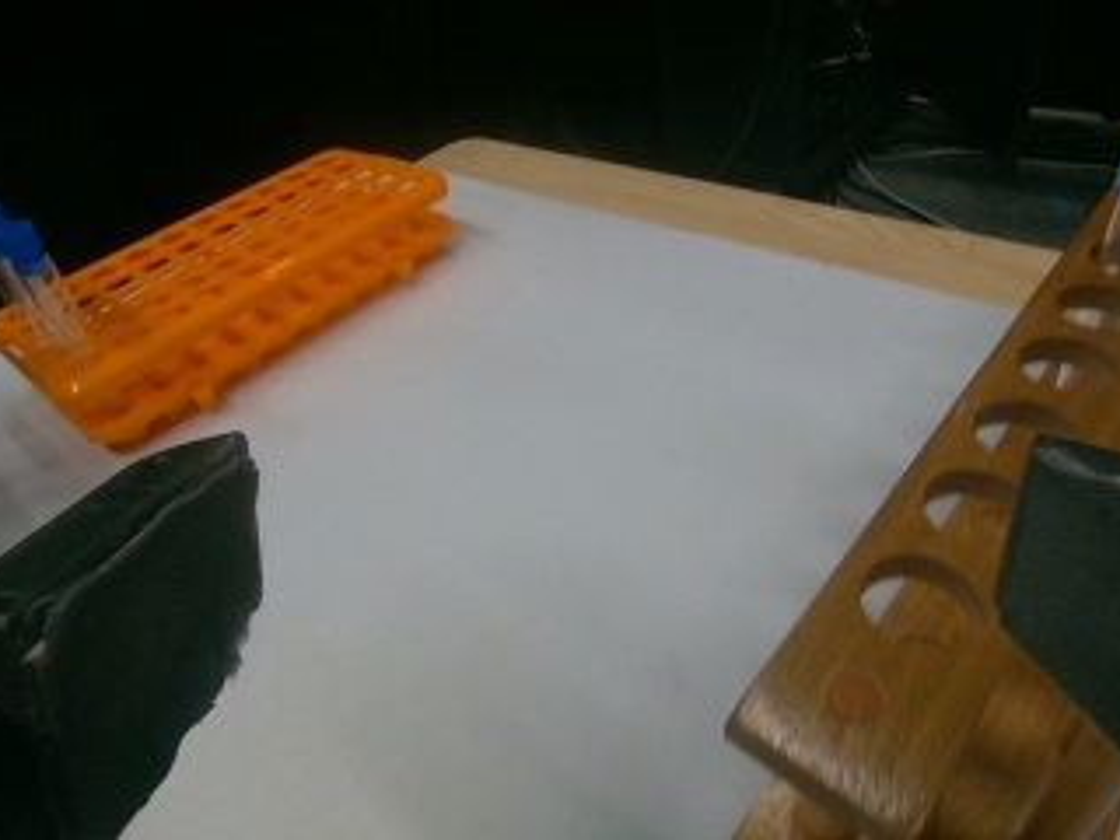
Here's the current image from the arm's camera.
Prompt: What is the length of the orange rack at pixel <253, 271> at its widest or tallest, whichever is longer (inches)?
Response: 9.3in end to end.

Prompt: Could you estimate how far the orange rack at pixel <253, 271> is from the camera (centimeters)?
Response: It's about 40.6cm away.

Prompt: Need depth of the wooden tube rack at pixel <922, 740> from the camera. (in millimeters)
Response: Depth: 131mm.

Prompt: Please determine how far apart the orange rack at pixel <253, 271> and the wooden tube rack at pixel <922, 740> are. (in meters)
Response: Straight line: 0.378m.

